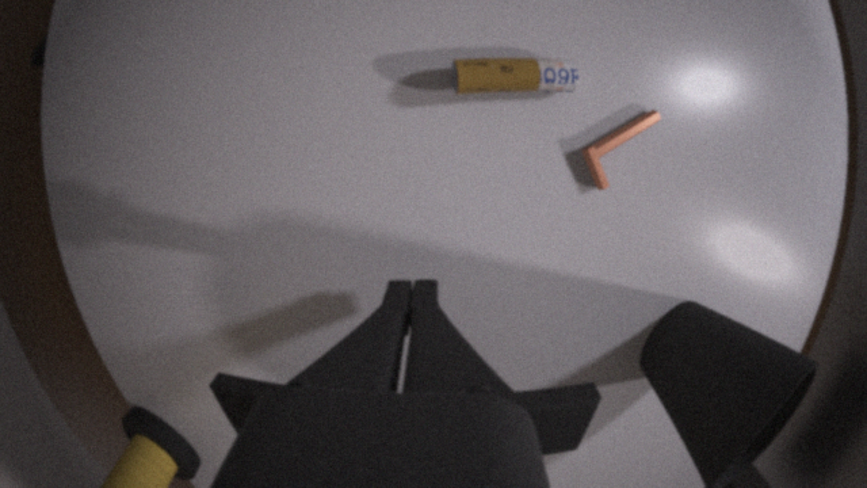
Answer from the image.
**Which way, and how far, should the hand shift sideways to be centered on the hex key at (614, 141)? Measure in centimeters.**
8.9 right

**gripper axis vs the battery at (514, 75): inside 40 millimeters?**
no

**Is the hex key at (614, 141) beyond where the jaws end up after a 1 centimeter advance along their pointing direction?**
yes

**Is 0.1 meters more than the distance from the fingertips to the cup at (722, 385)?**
no

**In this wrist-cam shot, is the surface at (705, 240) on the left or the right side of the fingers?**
right

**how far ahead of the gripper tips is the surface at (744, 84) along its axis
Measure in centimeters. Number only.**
3.8

